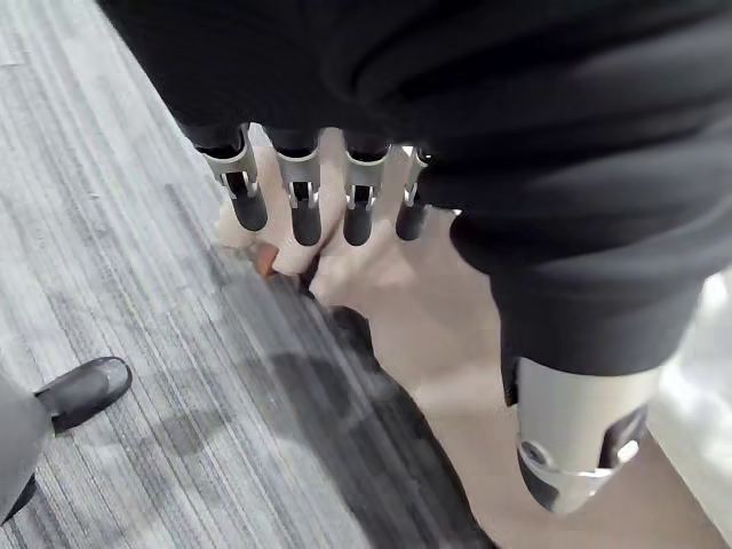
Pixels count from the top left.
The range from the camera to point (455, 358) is 35.4 centimeters.
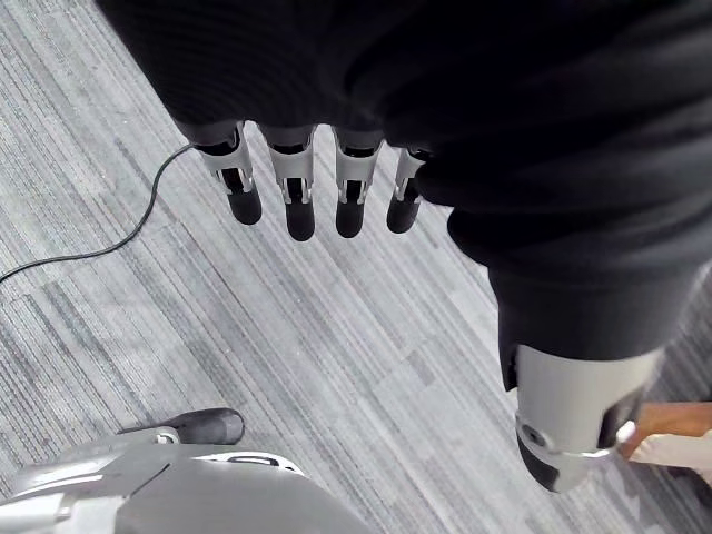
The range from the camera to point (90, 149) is 57.3 centimeters.
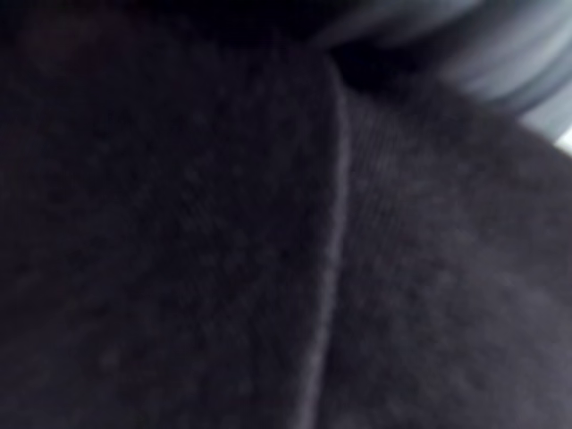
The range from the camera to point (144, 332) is 3.7 centimeters.
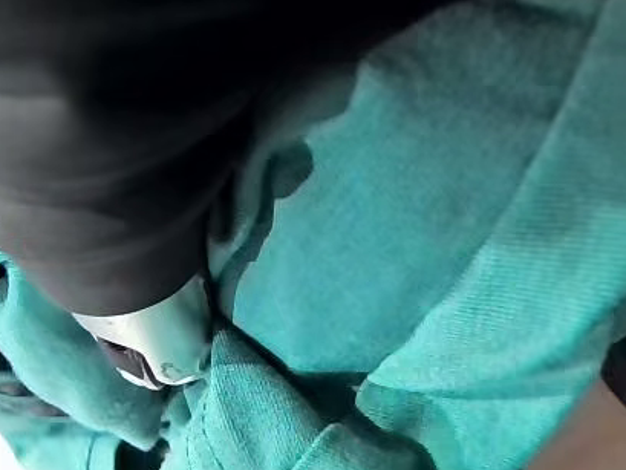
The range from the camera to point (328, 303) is 8.4 centimeters.
